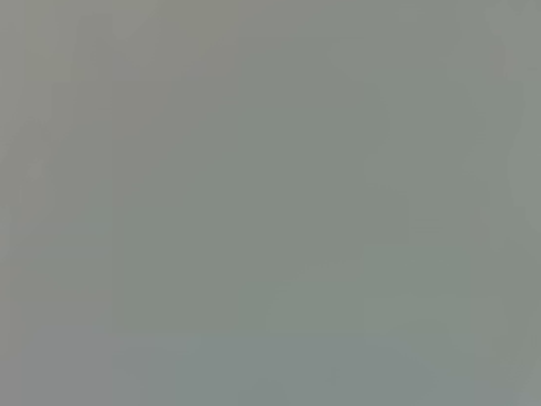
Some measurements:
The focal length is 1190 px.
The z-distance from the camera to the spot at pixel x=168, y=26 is 46 cm.
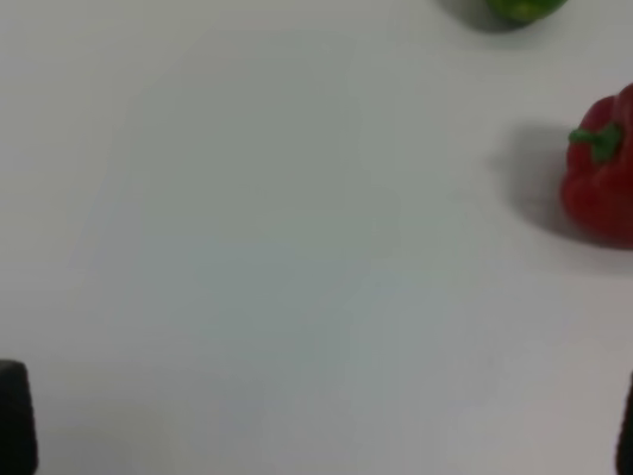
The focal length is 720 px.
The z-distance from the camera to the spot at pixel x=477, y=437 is 35 cm.
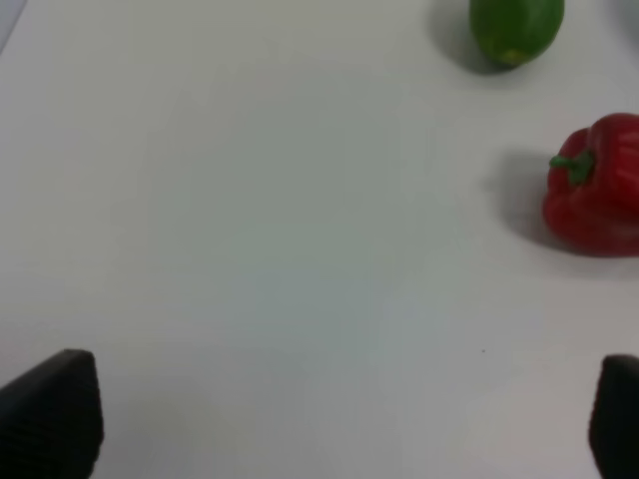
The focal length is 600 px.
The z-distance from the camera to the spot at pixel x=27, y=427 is 10 cm.
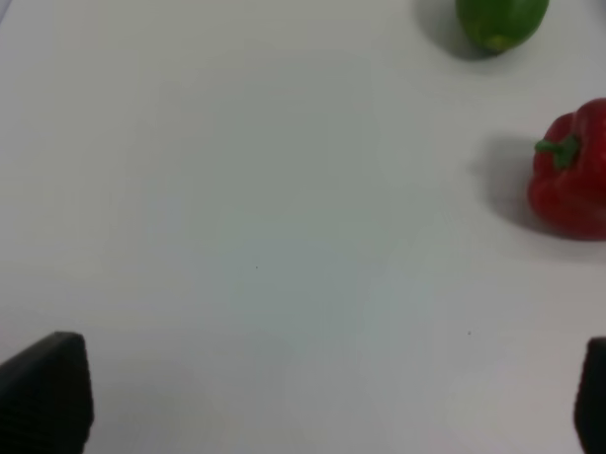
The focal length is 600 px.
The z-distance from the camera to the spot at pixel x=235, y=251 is 39 cm.
